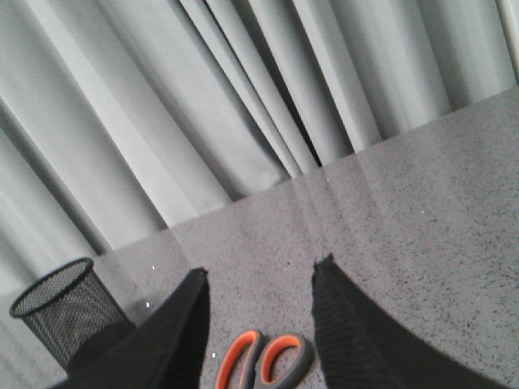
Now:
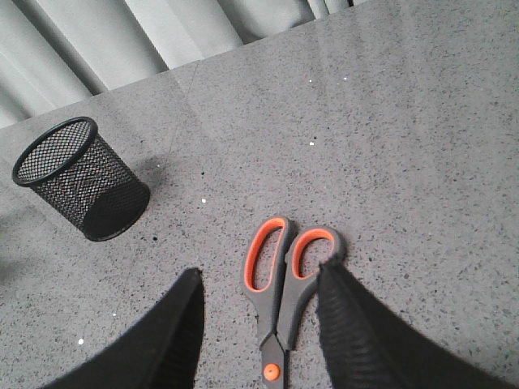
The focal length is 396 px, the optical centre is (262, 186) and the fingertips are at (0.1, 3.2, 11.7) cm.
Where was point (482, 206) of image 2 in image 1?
[430, 300]
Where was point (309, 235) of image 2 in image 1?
[279, 342]
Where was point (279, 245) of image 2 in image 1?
[250, 355]
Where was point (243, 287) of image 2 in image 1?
out of view
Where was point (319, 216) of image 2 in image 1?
[290, 328]
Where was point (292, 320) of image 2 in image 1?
out of view
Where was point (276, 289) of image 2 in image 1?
out of view
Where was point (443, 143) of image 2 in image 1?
[393, 254]
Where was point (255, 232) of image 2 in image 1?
[228, 348]
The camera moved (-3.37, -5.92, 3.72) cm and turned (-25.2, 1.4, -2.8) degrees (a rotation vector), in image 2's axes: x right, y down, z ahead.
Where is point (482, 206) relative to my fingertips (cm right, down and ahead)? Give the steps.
Same point in image 1: (430, 300)
Lens distortion: small
With the camera's turn undone = (430, 300) rotated by (25.2, -1.4, 2.8) degrees = (412, 130)
Parallax in y = 130 − 206 = -76 px
Pixels from centre = 130 − 186 = -56 px
Depth = (focal length × move down − pixels from centre × move ahead) / parallax = (396 × (-5.92) − (-56) × 3.72) / (-76) = (-2344.32 − (-208.32)) / (-76) = -2136 / (-76) = 28.1 cm
Right of the camera ≈ 15.5 cm
Down from the camera ≈ 1.4 cm
Offset = (right, down, depth) − fingertips = (15.5, 1.4, 28.1) − (0.1, 3.2, 11.7) = (15.4, -1.8, 16.4) cm
If I closed now, would that point be between the fingertips? no
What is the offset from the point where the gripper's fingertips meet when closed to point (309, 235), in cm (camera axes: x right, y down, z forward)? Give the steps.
Same point in image 1: (279, 342)
Lens distortion: small
With the camera's turn undone = (279, 342) rotated by (25.2, -1.4, 2.8) degrees = (265, 161)
Parallax in y = 161 − 235 = -74 px
Pixels from centre = 161 − 186 = -25 px
Depth = (focal length × move down − pixels from centre × move ahead) / parallax = (396 × (-5.92) − (-25) × 3.72) / (-74) = (-2344.32 − (-93)) / (-74) = -2251.32 / (-74) = 30.4 cm
Right of the camera = (x − centre x) × depth / focal length = (309 − 262) × 30.4 / 396 = 3.6 cm
Down from the camera = (y − centre y) × depth / focal length = (235 − 186) × 30.4 / 396 = 3.8 cm
Offset = (right, down, depth) − fingertips = (3.6, 3.8, 30.4) − (0.1, 3.2, 11.7) = (3.5, 0.6, 18.7) cm
If I closed now, would that point be between the fingertips? no
